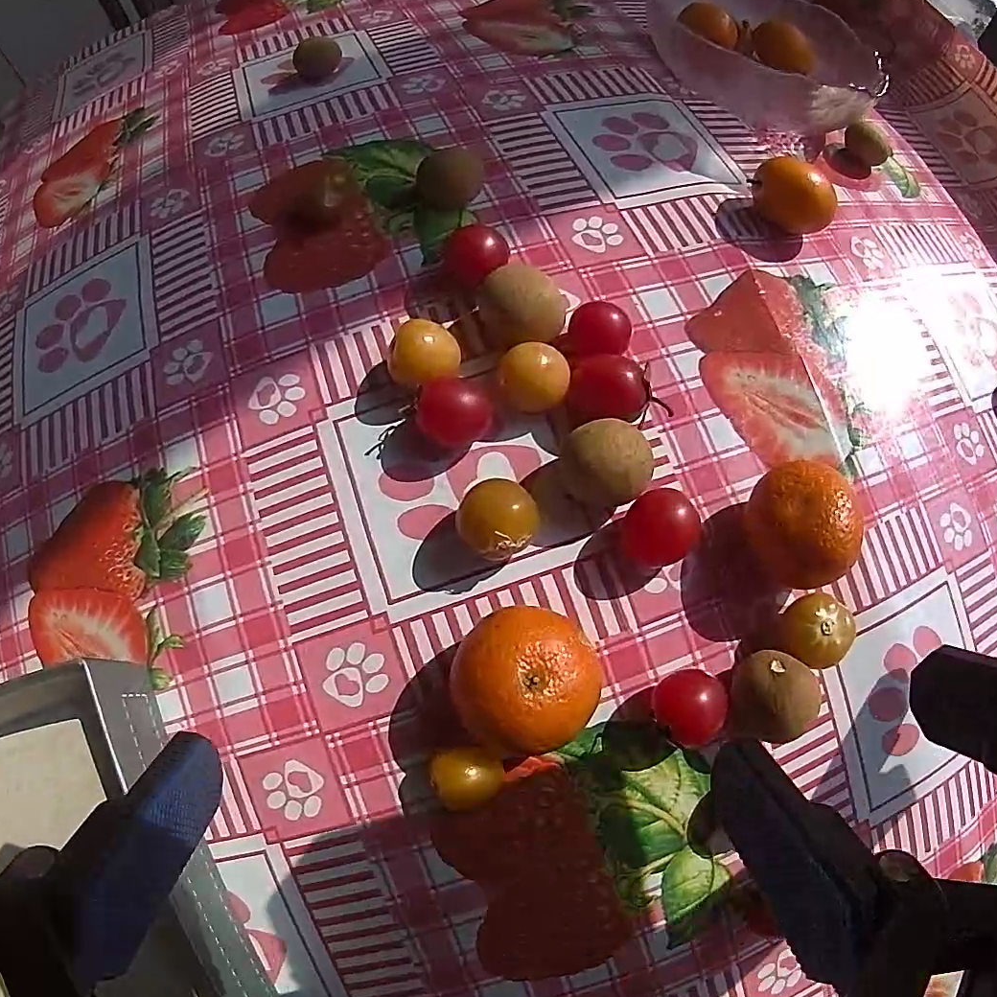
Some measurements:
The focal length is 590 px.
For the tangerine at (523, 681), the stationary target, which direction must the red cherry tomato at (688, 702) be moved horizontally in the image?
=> left
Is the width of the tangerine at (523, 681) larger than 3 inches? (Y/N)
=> N
